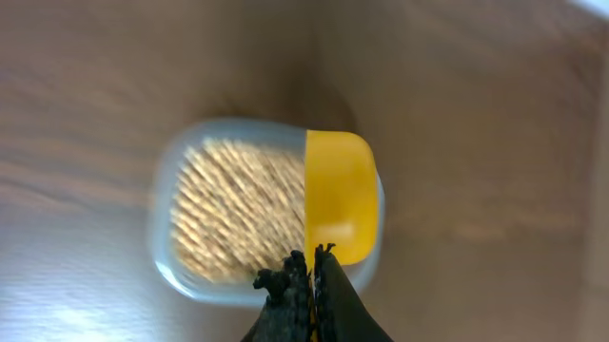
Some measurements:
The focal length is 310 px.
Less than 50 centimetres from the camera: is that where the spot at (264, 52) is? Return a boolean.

true

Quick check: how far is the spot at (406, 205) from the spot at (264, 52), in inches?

8.7 inches

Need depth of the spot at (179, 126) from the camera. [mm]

262 millimetres

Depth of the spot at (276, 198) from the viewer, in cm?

24.2 centimetres

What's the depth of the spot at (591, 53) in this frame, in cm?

45.9 centimetres

